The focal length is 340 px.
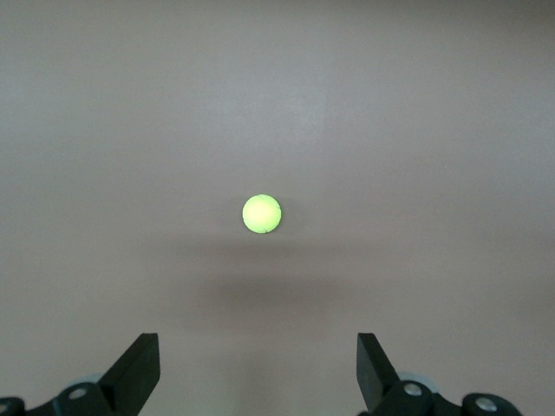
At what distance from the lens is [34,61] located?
0.570m

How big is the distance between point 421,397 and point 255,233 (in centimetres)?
52.0

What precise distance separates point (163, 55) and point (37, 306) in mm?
522

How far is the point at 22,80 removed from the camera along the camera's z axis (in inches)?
22.61

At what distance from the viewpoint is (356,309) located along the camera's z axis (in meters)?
0.632

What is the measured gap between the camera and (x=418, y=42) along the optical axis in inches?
22.20

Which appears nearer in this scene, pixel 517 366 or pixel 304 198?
pixel 304 198

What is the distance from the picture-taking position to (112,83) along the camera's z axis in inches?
22.63

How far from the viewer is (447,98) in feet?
1.893

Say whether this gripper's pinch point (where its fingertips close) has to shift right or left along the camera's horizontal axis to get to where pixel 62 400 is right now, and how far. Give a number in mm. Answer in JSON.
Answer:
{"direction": "left", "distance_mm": 55}

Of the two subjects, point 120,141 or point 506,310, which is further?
point 506,310

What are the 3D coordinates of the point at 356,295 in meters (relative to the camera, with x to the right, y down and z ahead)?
(0.143, 0.156, 0.628)

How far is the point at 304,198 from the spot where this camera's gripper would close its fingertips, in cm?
45.1

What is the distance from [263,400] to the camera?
659 mm

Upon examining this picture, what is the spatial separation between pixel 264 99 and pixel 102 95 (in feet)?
0.922

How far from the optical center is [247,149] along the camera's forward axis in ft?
1.939

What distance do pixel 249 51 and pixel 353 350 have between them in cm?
57.7

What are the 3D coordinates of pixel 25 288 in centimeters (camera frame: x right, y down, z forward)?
(-48.0, 14.4, 62.7)

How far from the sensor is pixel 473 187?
0.599m

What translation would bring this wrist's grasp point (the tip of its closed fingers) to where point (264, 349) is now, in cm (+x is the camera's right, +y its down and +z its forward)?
(-1.9, 20.3, 48.0)

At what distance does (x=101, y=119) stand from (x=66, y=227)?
8.22 inches

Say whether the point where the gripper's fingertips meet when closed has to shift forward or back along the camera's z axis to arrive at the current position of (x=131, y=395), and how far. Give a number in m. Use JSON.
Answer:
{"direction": "back", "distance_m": 0.040}

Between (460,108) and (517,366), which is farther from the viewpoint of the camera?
(517,366)

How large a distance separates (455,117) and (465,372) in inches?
19.10

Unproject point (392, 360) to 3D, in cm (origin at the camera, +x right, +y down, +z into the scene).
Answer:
(21.7, 28.9, 64.6)
